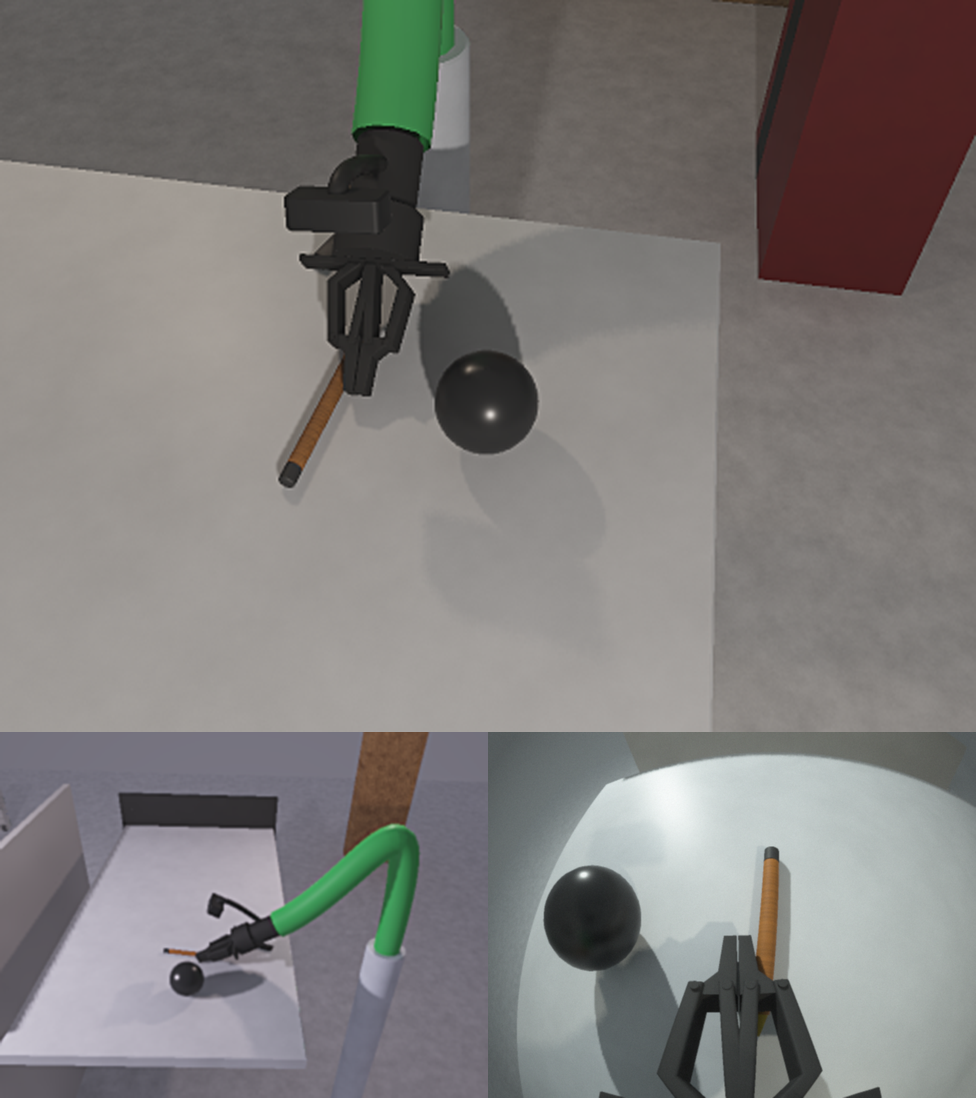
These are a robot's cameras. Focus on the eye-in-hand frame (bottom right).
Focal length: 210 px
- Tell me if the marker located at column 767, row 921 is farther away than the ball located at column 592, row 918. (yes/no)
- yes
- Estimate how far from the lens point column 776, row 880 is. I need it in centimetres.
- about 14.4 cm
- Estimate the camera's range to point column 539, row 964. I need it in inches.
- about 5.8 in
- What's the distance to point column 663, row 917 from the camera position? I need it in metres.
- about 0.154 m
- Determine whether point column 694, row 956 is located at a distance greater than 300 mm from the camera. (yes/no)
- no
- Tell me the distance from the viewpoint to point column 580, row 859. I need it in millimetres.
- about 204 mm
